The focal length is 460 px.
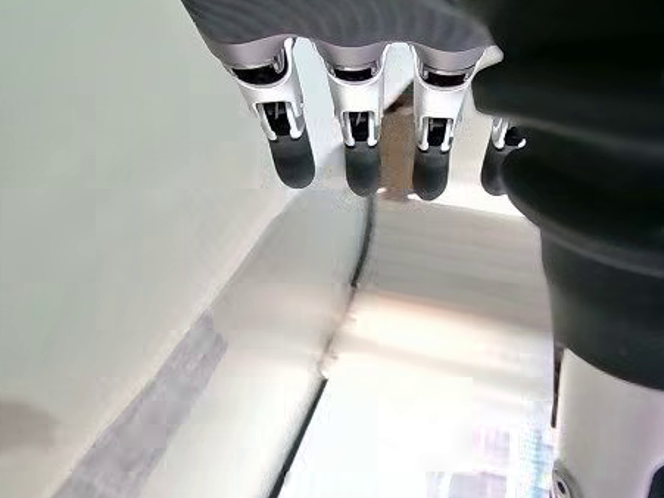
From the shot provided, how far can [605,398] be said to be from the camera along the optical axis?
0.190 feet

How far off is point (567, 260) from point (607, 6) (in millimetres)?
29

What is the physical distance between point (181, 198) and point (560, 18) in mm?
488

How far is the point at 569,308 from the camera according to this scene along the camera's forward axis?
5.9cm

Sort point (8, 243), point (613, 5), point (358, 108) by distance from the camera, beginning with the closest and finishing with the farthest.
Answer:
point (613, 5), point (358, 108), point (8, 243)

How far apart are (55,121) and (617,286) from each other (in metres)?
0.395

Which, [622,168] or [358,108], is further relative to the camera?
[358,108]

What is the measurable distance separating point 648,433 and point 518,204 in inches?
1.41

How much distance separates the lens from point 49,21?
351 mm

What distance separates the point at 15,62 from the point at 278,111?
26.9 cm

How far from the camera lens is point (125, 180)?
0.428 meters

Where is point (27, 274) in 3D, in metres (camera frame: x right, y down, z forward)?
(-0.215, 0.020, 0.359)

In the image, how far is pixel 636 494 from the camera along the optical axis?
0.060 m

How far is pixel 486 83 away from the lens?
0.205ft

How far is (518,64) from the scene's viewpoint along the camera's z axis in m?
0.055

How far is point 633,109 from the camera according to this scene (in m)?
0.044

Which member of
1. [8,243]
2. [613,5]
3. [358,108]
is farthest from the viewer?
[8,243]

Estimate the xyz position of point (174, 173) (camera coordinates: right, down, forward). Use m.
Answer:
(-0.152, -0.073, 0.485)

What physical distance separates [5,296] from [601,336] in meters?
0.394

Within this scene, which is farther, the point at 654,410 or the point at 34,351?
the point at 34,351

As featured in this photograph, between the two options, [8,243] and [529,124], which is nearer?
[529,124]

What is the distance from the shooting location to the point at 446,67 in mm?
118

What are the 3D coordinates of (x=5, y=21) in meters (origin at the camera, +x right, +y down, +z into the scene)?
(-0.200, -0.140, 0.323)
